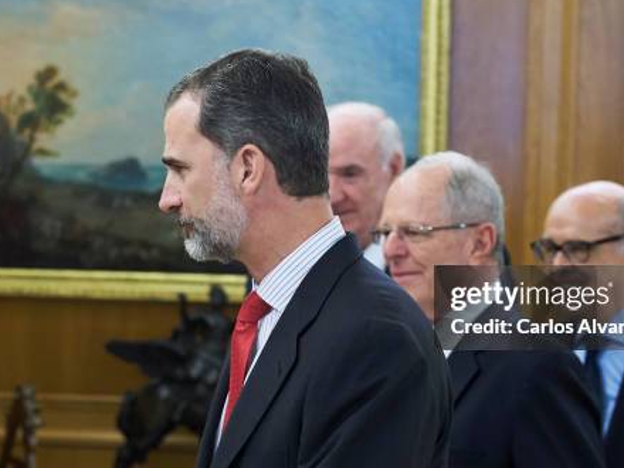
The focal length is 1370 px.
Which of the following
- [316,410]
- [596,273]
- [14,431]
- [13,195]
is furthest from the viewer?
[13,195]

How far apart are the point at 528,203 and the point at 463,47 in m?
0.88

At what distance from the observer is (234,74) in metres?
2.15

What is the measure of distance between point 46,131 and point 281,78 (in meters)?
5.36

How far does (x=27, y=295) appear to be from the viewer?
732 centimetres

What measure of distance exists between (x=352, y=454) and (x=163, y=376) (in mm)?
4721

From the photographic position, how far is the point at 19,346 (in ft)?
24.1

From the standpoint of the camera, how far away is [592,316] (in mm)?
3407

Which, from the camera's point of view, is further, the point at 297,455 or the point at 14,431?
the point at 14,431

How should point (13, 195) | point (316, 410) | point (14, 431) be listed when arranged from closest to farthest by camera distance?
1. point (316, 410)
2. point (14, 431)
3. point (13, 195)

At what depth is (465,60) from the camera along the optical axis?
7.06 meters

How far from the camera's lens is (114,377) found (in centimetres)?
729

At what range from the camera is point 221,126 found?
214 cm

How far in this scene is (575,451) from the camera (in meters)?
2.93

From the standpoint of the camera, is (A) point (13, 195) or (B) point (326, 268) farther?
(A) point (13, 195)

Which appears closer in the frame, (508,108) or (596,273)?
(596,273)

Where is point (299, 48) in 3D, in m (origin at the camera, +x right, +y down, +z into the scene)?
(-0.06, -0.96, 7.11)

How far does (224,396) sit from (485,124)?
4868mm

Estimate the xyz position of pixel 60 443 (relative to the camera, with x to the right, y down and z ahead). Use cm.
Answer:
(-131, 109, 722)

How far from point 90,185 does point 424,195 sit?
412cm

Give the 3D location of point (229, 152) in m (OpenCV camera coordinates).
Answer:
(-0.13, -0.13, 2.15)

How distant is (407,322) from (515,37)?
515 cm

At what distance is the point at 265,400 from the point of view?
2.08 metres
